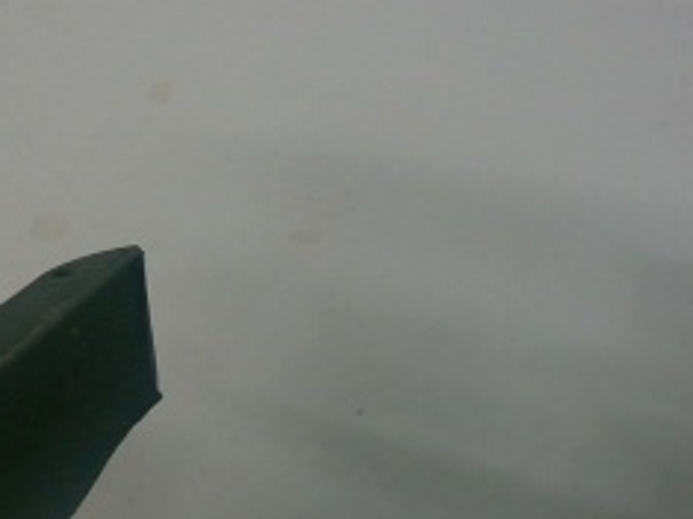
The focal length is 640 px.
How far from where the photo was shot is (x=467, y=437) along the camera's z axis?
0.120 m

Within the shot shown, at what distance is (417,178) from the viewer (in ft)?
0.479

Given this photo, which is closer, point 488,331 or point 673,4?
point 488,331

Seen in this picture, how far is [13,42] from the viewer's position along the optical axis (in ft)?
0.595

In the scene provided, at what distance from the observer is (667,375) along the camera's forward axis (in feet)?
0.392

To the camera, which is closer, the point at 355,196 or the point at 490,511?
the point at 490,511

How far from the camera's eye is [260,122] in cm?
15.8

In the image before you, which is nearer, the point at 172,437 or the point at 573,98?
the point at 172,437

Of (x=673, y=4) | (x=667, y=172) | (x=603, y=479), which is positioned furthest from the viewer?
(x=673, y=4)

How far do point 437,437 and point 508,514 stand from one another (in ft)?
0.059

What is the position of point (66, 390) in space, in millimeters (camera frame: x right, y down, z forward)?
(-31, 14, 75)

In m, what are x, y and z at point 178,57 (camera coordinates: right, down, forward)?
(-0.044, -0.054, 0.171)

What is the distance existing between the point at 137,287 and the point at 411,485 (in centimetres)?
6.2

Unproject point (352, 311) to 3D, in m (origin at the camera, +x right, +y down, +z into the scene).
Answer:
(0.002, 0.011, 0.134)

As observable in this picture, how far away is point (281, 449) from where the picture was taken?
0.405ft

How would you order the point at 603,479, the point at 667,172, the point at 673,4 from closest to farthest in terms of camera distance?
the point at 603,479
the point at 667,172
the point at 673,4

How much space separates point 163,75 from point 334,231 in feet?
0.218

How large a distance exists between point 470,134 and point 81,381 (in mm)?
104

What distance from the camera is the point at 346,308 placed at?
134mm

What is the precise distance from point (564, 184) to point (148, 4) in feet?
0.412

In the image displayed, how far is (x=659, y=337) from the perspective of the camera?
12.3 centimetres

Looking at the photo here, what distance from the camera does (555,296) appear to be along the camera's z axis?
13.0 centimetres

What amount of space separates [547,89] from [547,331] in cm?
6.3
